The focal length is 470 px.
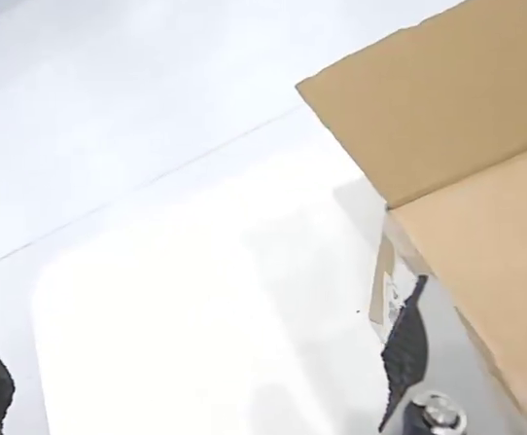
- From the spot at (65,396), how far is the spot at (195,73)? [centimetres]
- approximately 135.7 cm
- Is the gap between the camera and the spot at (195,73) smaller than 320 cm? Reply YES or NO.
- YES
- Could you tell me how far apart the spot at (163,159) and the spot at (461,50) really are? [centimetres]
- approximately 117.1 cm
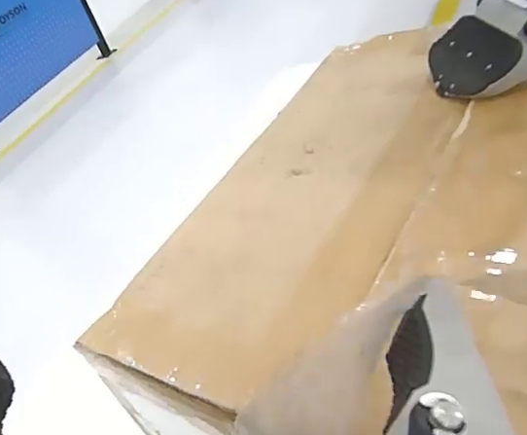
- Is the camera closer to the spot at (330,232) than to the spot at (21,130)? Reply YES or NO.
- YES
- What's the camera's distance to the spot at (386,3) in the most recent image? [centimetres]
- approximately 271.0 cm
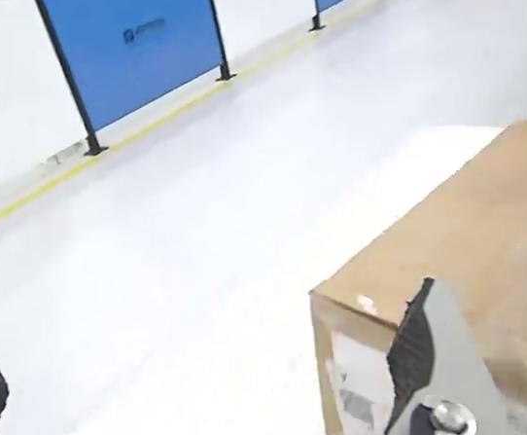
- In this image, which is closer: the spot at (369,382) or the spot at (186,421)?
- the spot at (369,382)
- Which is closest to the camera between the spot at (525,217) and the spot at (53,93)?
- the spot at (525,217)
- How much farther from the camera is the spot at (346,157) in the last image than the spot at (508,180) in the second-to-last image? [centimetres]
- 217.3 cm
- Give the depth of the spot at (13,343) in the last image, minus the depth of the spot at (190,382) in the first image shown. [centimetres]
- 115.5 cm
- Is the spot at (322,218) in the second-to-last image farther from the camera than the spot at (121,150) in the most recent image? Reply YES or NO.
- NO
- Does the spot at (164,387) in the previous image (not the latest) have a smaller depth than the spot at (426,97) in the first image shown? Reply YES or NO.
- YES
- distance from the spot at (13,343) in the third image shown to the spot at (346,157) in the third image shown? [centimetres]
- approximately 171.9 cm
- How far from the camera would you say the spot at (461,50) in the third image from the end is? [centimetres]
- approximately 30.5 cm
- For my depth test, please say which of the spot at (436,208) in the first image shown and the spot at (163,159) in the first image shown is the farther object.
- the spot at (163,159) in the first image shown
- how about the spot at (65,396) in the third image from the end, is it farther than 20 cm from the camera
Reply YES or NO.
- YES
